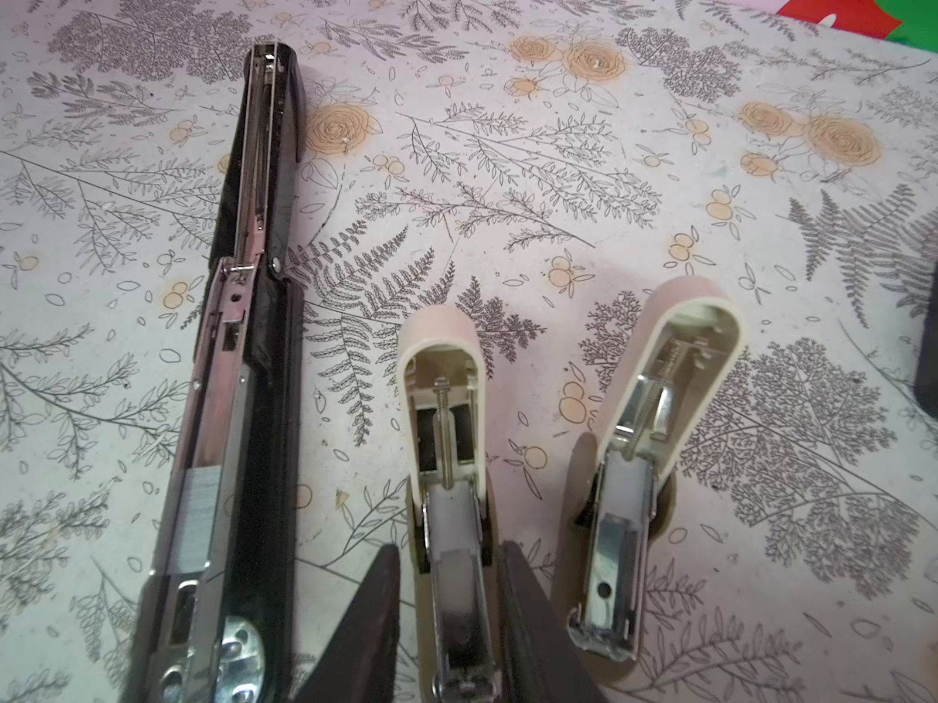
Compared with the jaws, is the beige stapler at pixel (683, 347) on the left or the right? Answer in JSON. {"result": "right"}
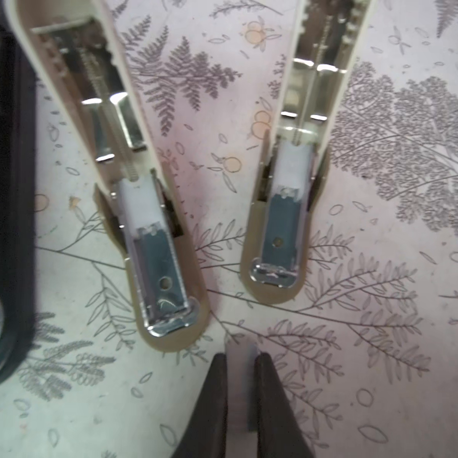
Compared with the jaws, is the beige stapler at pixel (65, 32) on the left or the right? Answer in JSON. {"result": "left"}
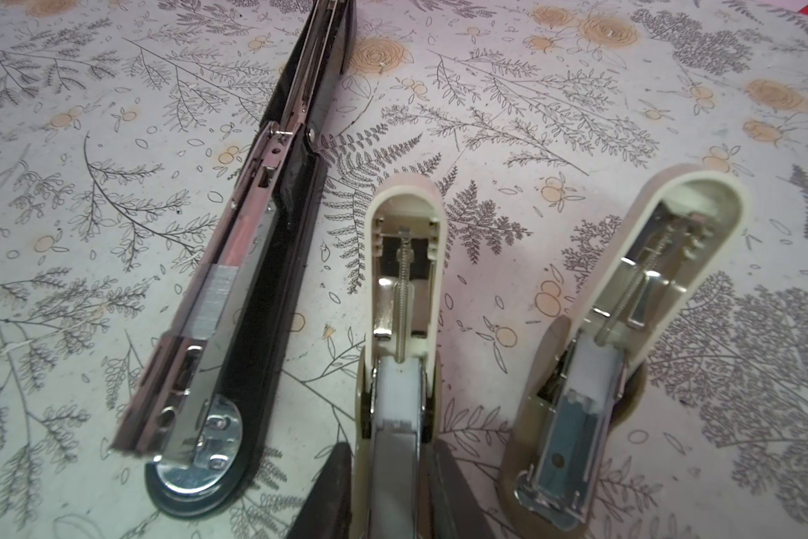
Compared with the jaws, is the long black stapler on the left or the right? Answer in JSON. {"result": "left"}
